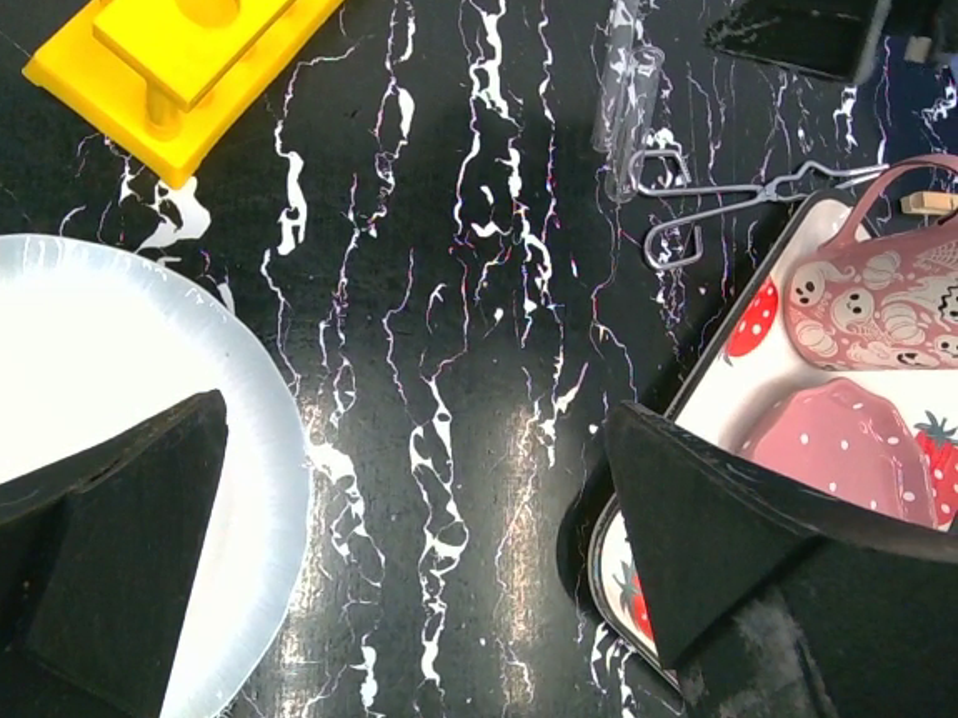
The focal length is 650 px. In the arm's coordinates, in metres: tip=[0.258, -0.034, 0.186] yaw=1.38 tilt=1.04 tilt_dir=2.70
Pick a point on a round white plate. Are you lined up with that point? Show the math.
Round white plate: pixel (37, 344)
Spot straight below the gripper: (293, 410)
Error right in the image: about -0.098 m
Error up in the image: about 0.025 m
Image right, in the arm's axes = (cos(yaw), sin(yaw)) = (cos(1.38), sin(1.38)) = (0.190, 0.982)
Image up, in the arm's axes = (-sin(yaw), cos(yaw)) = (-0.982, 0.190)
Move = error right * image right + error up * image up = -0.098 * (0.190, 0.982) + 0.025 * (-0.982, 0.190) = (-0.043, -0.091) m
New position = tip + move = (0.258, -0.034) + (-0.043, -0.091) = (0.215, -0.125) m
Distance to move = sqrt((-0.043)^2 + (-0.091)^2) = 0.101 m
Lined up (within 0.02 m)? 0.101 >= 0.02, so no
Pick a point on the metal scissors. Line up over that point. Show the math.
Metal scissors: pixel (778, 190)
Spot straight below the gripper: (293, 410)
Error right in the image: about 0.351 m
Error up in the image: about 0.160 m
Image right, in the arm's axes = (cos(yaw), sin(yaw)) = (cos(1.38), sin(1.38)) = (0.190, 0.982)
Image up, in the arm's axes = (-sin(yaw), cos(yaw)) = (-0.982, 0.190)
Move = error right * image right + error up * image up = 0.351 * (0.190, 0.982) + 0.160 * (-0.982, 0.190) = (-0.090, 0.375) m
New position = tip + move = (0.258, -0.034) + (-0.090, 0.375) = (0.168, 0.341) m
Distance to move = sqrt((-0.090)^2 + 0.375^2) = 0.386 m
Lined up before the move (within 0.02 m)? 0.386 >= 0.02, so no
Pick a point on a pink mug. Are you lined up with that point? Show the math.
Pink mug: pixel (870, 305)
Spot straight below the gripper: (293, 410)
Error right in the image: about 0.341 m
Error up in the image: about 0.067 m
Image right, in the arm's axes = (cos(yaw), sin(yaw)) = (cos(1.38), sin(1.38)) = (0.190, 0.982)
Image up, in the arm's axes = (-sin(yaw), cos(yaw)) = (-0.982, 0.190)
Move = error right * image right + error up * image up = 0.341 * (0.190, 0.982) + 0.067 * (-0.982, 0.190) = (-0.001, 0.348) m
New position = tip + move = (0.258, -0.034) + (-0.001, 0.348) = (0.257, 0.314) m
Distance to move = sqrt((-0.001)^2 + 0.348^2) = 0.348 m
Lined up (within 0.02 m)? 0.348 >= 0.02, so no
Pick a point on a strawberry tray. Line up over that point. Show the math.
Strawberry tray: pixel (752, 368)
Spot straight below the gripper: (293, 410)
Error right in the image: about 0.316 m
Error up in the image: about 0.030 m
Image right, in the arm's axes = (cos(yaw), sin(yaw)) = (cos(1.38), sin(1.38)) = (0.190, 0.982)
Image up, in the arm's axes = (-sin(yaw), cos(yaw)) = (-0.982, 0.190)
Move = error right * image right + error up * image up = 0.316 * (0.190, 0.982) + 0.030 * (-0.982, 0.190) = (0.031, 0.316) m
New position = tip + move = (0.258, -0.034) + (0.031, 0.316) = (0.289, 0.282) m
Distance to move = sqrt(0.031^2 + 0.316^2) = 0.318 m
Lined up before the move (within 0.02 m)? 0.318 >= 0.02, so no
